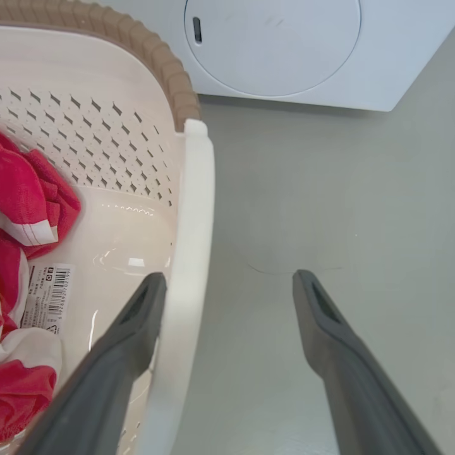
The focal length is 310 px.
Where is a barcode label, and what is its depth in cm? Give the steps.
Position in the image: (47, 293)
Edges: (29, 293), (66, 300)
Apparent size = sqrt((66 - 29)^2 + (300 - 293)^2) = 38 px
Real size: about 2.6 cm
Distance from the camera = focal length * real size / apparent size = 310 * 2.6 / 38 = 21.2 cm
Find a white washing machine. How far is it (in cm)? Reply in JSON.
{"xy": [275, 44], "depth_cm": 18.8}
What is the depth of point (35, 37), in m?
0.137
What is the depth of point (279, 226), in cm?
24.5
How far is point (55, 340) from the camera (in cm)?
21.0
